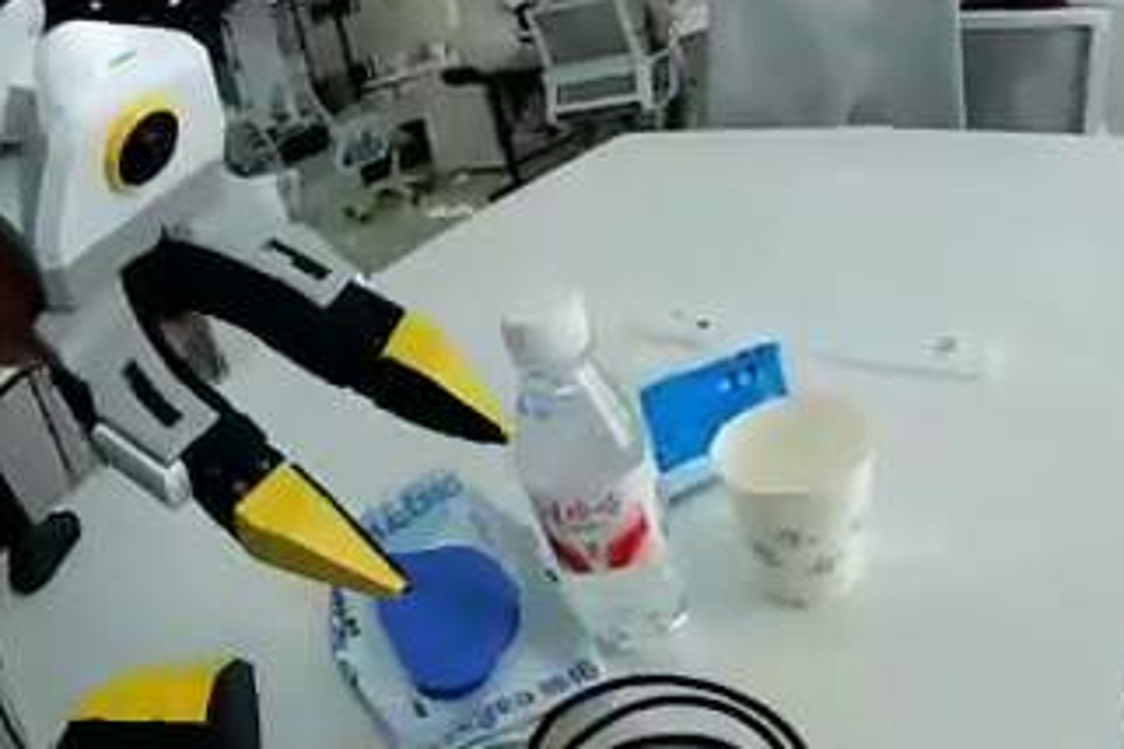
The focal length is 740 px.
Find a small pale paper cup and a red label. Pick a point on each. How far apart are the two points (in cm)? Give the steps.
Small pale paper cup: pixel (803, 495), depth ≈ 30.8 cm
Red label: pixel (604, 537), depth ≈ 30.5 cm
Difference across the image ≈ 8.6 cm
Depth difference = 30.8 - 30.5 = 0.3 cm
Distance = sqrt(difference across the image^2 + depth difference^2) = sqrt(8.6^2 + 0.3^2) = 8.6 cm
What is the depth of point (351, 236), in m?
3.872
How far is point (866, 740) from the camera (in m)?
0.280
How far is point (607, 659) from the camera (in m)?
0.345
